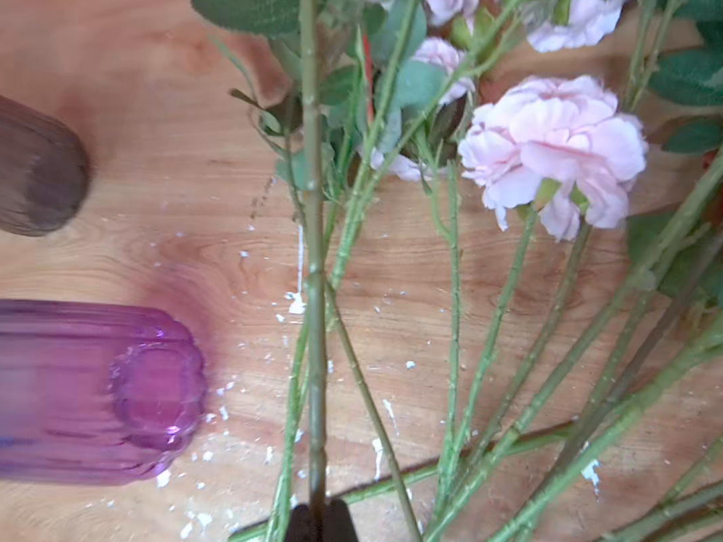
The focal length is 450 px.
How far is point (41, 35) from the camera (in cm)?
51.0
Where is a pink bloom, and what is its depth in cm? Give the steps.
Location: (557, 134)
Opposite edges: (552, 78), (554, 235)
Size in pixels = sqrt((554 - 552)^2 + (235 - 78)^2) = 157 px
Real size: about 7.1 cm
Distance from the camera = focal length * real size / size in pixels = 450 * 7.1 / 157 = 20.4 cm
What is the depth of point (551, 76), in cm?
27.0
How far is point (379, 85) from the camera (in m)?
0.253
